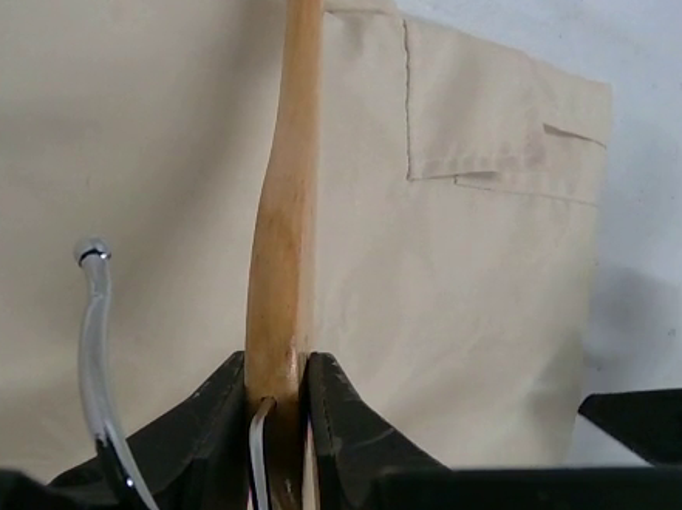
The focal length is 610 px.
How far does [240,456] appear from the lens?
0.344 feet

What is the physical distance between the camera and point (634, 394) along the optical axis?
11.07 inches

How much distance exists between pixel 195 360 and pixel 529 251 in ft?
0.56

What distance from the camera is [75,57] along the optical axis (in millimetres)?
224

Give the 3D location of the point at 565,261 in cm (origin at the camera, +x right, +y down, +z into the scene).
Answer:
(11.4, 0.4, 31.4)

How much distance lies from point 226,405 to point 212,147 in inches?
5.97

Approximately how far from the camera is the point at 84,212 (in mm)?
219

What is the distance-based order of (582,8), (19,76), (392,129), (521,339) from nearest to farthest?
(19,76)
(392,129)
(521,339)
(582,8)

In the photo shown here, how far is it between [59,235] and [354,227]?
114 millimetres

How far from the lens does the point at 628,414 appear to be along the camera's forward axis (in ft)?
0.92

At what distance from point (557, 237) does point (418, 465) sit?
25.3cm

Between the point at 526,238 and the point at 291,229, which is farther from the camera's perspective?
the point at 526,238

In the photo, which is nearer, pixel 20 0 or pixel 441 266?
pixel 20 0

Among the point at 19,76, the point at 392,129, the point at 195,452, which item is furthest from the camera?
the point at 392,129

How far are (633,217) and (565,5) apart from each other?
0.430ft

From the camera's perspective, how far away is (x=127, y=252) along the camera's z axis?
8.79 inches

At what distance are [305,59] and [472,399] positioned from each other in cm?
18.5

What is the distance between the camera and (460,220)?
276 mm

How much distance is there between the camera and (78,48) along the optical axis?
225 mm

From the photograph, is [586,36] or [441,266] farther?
[586,36]

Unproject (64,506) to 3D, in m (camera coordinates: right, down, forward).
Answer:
(-0.018, 0.016, 0.036)

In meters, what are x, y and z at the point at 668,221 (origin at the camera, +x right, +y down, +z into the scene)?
(0.210, -0.021, 0.397)

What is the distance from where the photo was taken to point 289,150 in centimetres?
16.1
